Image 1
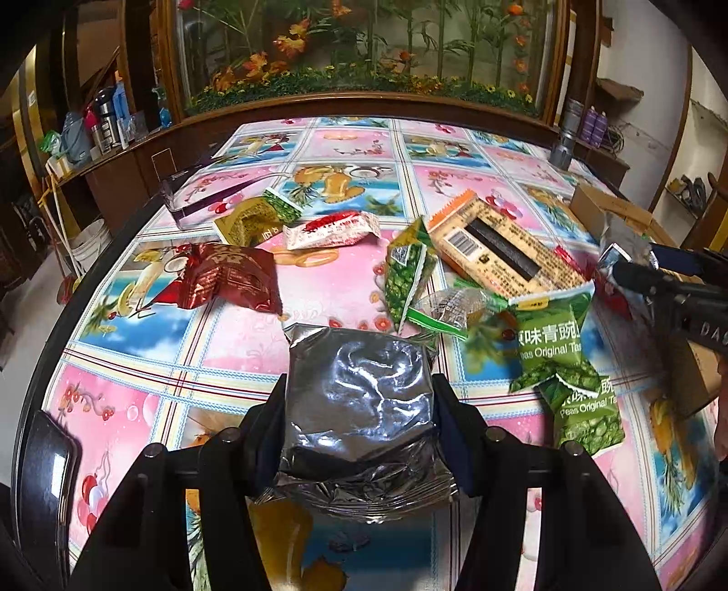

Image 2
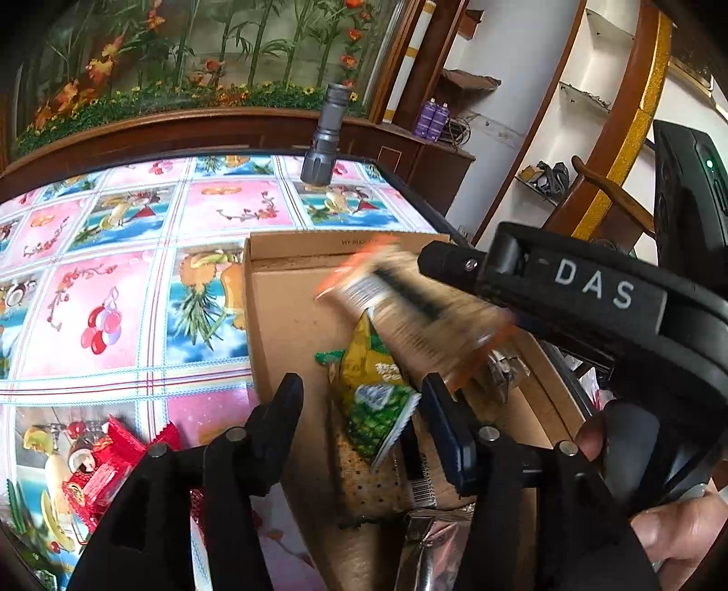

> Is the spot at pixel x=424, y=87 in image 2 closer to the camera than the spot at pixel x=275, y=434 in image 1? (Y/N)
N.
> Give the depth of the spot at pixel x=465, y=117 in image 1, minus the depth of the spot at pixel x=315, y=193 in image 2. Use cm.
64 centimetres.
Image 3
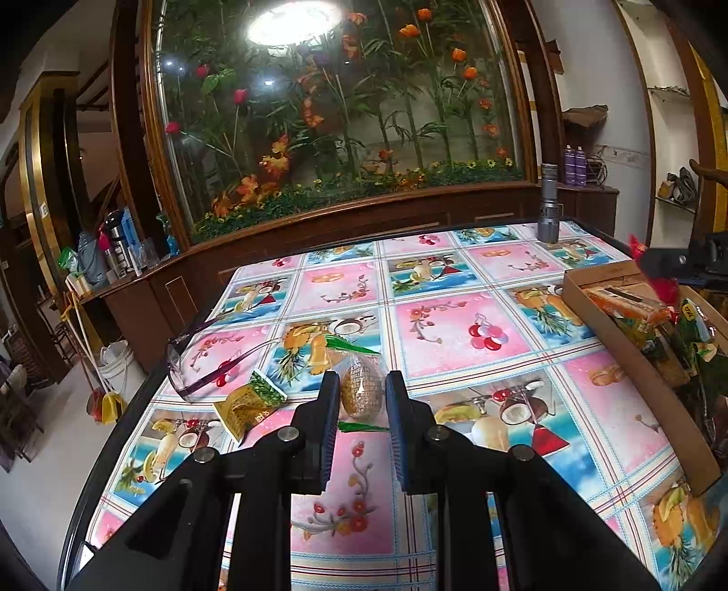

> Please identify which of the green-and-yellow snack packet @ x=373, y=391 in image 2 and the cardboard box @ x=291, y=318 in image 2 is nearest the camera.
The green-and-yellow snack packet.
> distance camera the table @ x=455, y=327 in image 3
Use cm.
29 centimetres.
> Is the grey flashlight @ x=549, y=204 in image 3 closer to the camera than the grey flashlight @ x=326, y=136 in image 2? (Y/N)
N.
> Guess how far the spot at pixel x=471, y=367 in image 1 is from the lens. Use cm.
14 centimetres.
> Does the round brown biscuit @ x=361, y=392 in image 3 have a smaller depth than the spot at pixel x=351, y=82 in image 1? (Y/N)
Y.
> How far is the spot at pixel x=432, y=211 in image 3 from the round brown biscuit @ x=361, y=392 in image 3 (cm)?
122 centimetres.
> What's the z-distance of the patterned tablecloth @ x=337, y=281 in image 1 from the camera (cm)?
18 centimetres.
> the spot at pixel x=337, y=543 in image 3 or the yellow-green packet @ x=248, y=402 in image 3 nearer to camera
The spot at pixel x=337, y=543 in image 3.
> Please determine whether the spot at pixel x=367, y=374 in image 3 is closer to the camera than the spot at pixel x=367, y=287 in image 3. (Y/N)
Y.
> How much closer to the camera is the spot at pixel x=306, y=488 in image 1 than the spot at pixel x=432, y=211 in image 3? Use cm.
113 centimetres.
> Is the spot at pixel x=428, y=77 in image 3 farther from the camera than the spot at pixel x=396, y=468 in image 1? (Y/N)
Y.
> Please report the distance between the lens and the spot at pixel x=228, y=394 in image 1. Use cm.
13 centimetres.
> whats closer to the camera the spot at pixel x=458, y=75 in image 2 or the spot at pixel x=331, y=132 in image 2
The spot at pixel x=331, y=132 in image 2.
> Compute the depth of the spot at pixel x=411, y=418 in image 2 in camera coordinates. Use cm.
14 centimetres.
